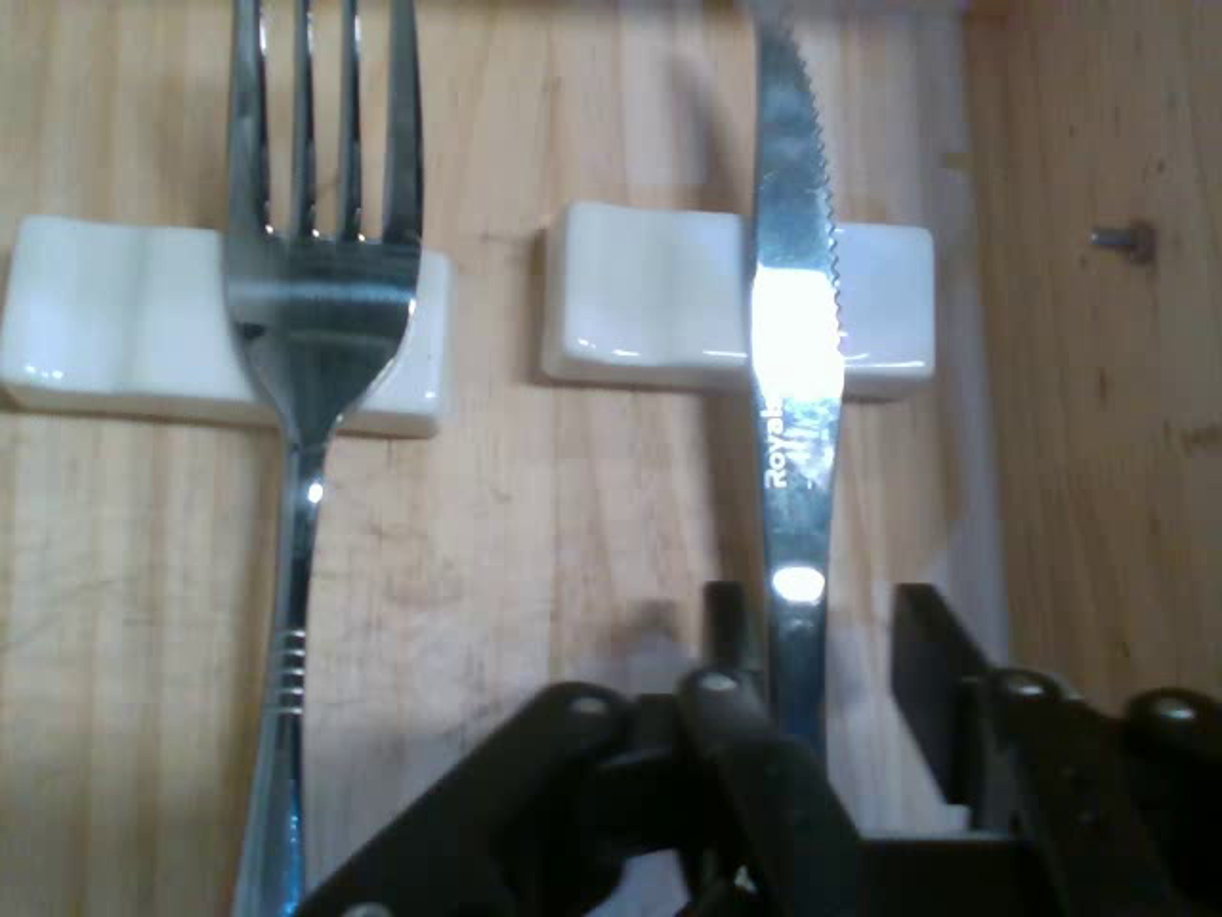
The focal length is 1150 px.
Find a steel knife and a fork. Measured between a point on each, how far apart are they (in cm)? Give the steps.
Steel knife: at (793, 344), depth ~ 21.5 cm
Fork: at (316, 289), depth ~ 19.7 cm
Difference in the image plane ~ 8.4 cm
Depth difference = 21.5 - 19.7 = 1.8 cm
Straight-line distance = sqrt(difference in the image plane**2 + depth difference**2) = sqrt(8.4**2 + 1.8**2) = 8.6 cm
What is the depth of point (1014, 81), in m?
0.239
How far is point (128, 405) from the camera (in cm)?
20.3
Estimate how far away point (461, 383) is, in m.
0.223
